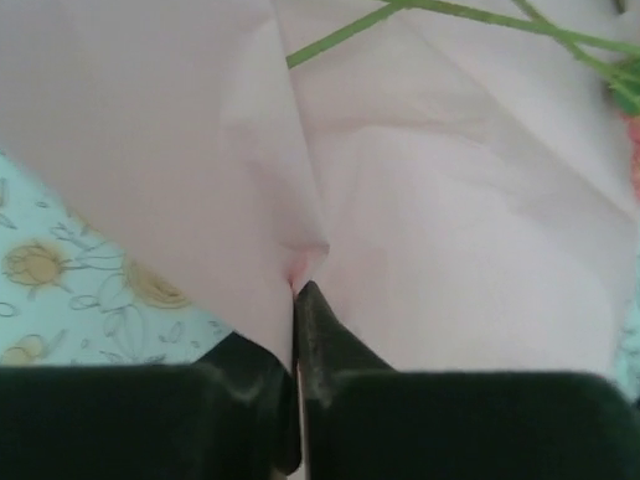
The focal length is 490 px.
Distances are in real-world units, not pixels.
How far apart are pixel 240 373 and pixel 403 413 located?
49 millimetres

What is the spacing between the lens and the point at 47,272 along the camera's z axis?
0.193 metres

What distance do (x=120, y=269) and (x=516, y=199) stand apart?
253 millimetres

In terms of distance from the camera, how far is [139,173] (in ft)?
0.649

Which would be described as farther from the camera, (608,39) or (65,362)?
(608,39)

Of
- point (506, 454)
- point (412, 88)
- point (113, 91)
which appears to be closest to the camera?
point (506, 454)

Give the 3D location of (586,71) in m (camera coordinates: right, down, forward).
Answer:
(0.195, -0.124, 0.359)

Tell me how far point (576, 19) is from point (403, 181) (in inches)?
7.70

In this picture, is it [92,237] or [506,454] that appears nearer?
[506,454]

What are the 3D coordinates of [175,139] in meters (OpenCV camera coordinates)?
(-0.061, -0.042, 0.202)

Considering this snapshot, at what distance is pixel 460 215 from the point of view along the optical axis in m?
0.301

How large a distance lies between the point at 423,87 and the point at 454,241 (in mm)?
93

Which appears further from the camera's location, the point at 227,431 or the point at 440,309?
the point at 440,309

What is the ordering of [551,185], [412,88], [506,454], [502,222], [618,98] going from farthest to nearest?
[618,98], [551,185], [502,222], [412,88], [506,454]

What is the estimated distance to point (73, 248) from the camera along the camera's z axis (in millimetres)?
198

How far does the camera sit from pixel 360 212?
263mm

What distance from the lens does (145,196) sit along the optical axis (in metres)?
0.199

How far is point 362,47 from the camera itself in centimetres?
26.1

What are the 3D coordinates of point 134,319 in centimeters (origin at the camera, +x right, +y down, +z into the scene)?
(-8.2, 3.5, 21.4)

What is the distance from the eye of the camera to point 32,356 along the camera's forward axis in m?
0.193

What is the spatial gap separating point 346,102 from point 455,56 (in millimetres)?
87

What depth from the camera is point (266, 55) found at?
22.5cm

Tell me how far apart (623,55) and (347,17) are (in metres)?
0.239
